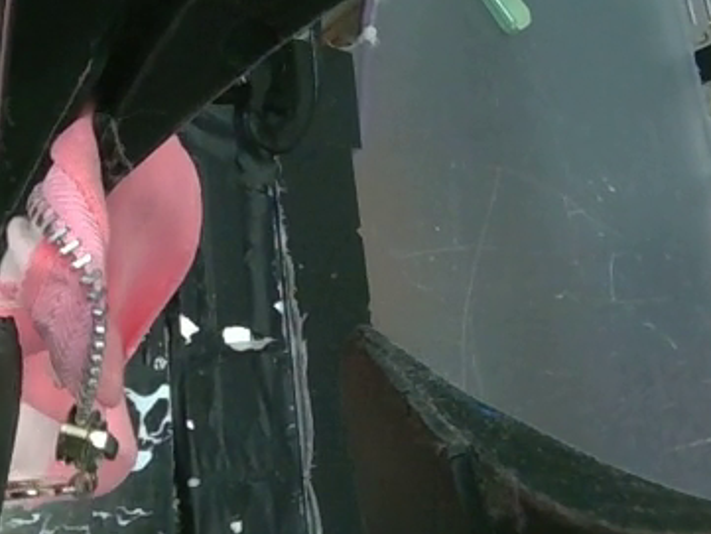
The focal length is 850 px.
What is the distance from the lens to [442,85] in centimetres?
57.4

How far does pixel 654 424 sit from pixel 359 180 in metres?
0.27

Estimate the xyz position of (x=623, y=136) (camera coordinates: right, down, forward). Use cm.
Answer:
(19.6, -9.9, 68.5)

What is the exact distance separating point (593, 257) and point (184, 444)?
0.34m

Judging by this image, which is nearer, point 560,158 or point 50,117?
point 50,117

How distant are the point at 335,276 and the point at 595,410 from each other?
0.21 m

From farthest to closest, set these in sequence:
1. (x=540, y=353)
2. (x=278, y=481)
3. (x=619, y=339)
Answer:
(x=619, y=339)
(x=540, y=353)
(x=278, y=481)

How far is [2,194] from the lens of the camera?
139 mm

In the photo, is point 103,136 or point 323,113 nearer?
point 103,136

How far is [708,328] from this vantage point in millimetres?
688

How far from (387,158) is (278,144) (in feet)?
0.27

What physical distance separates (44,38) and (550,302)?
498mm

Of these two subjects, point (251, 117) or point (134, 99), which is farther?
point (251, 117)

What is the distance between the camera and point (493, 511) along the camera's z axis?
0.255 ft

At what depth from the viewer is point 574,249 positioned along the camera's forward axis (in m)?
0.61

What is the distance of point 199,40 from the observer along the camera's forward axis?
0.401 ft

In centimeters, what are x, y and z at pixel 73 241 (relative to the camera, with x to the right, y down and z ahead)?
(-4.2, -0.4, 12.4)

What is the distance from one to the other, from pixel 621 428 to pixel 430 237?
7.30 inches

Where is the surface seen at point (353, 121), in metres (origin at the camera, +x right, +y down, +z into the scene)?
(-0.003, -0.087, 0.517)

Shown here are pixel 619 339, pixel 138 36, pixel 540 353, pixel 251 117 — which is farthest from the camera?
pixel 619 339

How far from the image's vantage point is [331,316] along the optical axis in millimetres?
467

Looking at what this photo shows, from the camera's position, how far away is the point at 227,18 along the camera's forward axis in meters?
0.12

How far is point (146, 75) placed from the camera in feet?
0.42
